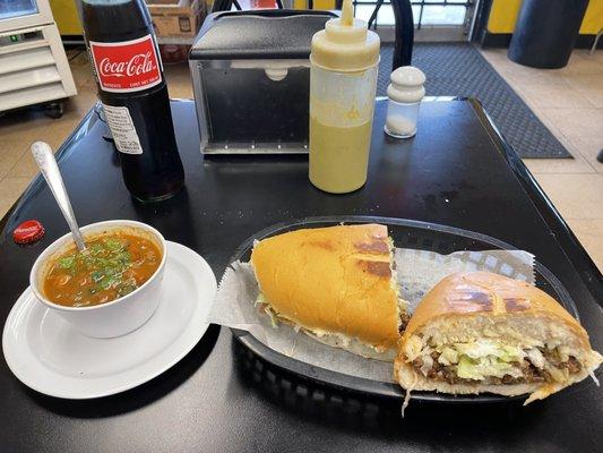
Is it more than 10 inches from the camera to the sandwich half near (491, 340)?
yes

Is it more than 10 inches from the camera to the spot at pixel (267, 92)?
yes

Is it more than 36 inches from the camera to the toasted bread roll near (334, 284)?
no

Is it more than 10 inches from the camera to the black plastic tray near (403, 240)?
yes

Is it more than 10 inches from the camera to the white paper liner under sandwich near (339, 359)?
yes

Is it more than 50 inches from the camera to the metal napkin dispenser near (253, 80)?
no

